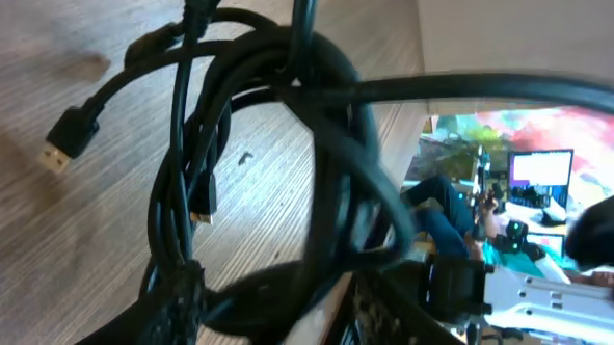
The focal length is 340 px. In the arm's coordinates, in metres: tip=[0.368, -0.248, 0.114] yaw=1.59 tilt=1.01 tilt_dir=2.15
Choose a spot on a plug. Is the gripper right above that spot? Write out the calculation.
Plug: at (74, 130)
Where the gripper would land: (281, 277)
Offset right in the picture ≈ -0.011 m
Offset up in the picture ≈ 0.046 m
Picture right, in the arm's axes = (cos(yaw), sin(yaw)) = (cos(1.59), sin(1.59)) = (-0.019, 1.000)
Picture up, in the arm's axes = (-sin(yaw), cos(yaw)) = (-1.000, -0.019)
Move = offset right × picture right + offset up × picture up = -0.011 × (-0.019, 1.000) + 0.046 × (-1.000, -0.019) = (-0.046, -0.012) m
New position = tip + move = (0.368, -0.248) + (-0.046, -0.012) = (0.322, -0.260) m
Length of the move = √((-0.046)² + (-0.012)²) = 0.048 m
Lined up (within 0.02 m)? 0.048 ≥ 0.02, so no
